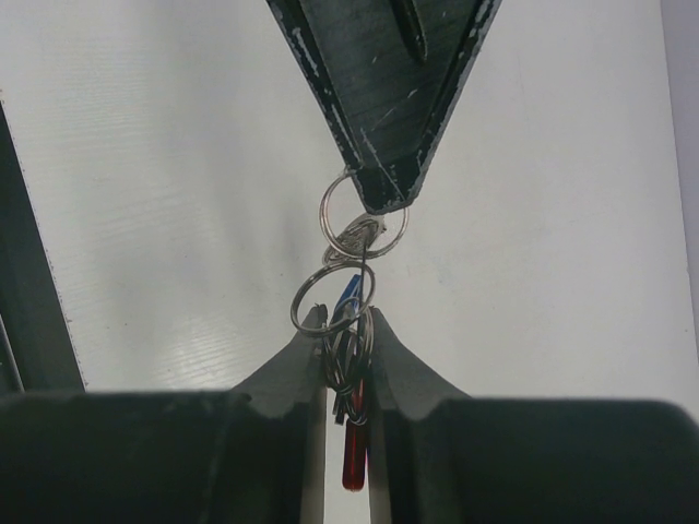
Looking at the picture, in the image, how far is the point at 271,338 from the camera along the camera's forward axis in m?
0.339

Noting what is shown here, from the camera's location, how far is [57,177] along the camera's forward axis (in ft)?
0.908

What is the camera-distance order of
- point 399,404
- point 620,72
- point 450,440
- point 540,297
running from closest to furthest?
1. point 450,440
2. point 399,404
3. point 540,297
4. point 620,72

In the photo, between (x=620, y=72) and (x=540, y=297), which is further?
(x=620, y=72)

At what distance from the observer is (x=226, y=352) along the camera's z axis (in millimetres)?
325

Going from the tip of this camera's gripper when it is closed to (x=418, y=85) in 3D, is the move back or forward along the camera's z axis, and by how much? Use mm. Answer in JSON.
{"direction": "back", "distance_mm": 59}

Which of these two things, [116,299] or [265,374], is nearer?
[265,374]

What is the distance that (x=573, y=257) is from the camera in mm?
478

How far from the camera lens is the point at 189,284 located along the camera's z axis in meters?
0.312

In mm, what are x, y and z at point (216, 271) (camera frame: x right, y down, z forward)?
(-101, 3, 320)

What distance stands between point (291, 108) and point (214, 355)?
202mm

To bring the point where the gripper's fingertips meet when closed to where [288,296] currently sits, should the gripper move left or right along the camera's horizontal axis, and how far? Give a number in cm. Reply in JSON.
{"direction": "left", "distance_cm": 4.8}

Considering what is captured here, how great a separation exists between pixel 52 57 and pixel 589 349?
22.45 inches

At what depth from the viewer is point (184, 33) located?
1.001 ft

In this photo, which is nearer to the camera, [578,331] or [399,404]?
[399,404]

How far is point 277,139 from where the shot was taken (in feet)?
1.103

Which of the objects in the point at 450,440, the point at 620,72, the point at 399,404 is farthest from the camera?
the point at 620,72

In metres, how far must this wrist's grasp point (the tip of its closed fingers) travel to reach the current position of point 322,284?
0.205

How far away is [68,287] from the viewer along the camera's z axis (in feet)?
0.922

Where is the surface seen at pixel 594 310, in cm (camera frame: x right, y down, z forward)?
(28.6, 5.0, 49.6)

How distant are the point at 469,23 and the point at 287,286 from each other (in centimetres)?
27.7

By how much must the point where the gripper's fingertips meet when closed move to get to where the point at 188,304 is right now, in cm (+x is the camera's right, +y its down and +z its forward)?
(-11.8, 0.9, 16.3)

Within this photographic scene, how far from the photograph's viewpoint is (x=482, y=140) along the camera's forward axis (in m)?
0.420

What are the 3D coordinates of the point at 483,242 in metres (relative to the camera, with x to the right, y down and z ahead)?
(0.132, -0.025, 0.424)

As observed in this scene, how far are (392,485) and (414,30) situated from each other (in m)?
0.084

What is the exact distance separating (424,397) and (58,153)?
0.997 feet

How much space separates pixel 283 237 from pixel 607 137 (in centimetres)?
41.0
